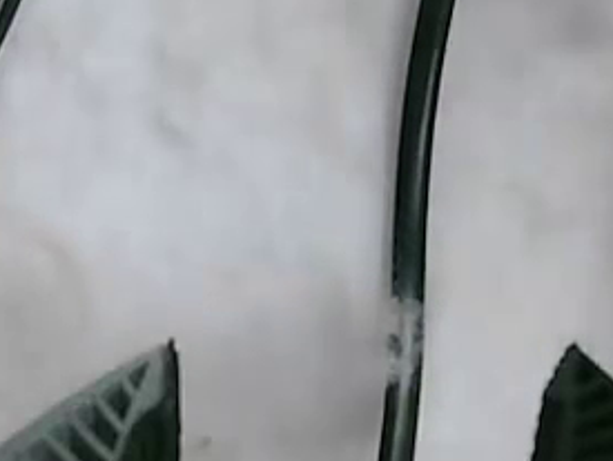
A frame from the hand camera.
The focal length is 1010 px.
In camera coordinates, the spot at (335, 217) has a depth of 15.2 centimetres.
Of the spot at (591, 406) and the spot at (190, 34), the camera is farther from the spot at (190, 34).
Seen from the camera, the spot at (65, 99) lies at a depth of 15.8 centimetres.
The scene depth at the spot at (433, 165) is 15.0 centimetres.
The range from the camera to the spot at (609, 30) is 14.7 centimetres.
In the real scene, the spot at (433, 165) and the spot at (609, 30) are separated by 3.1 centimetres, point to point.
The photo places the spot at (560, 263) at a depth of 14.8 centimetres.
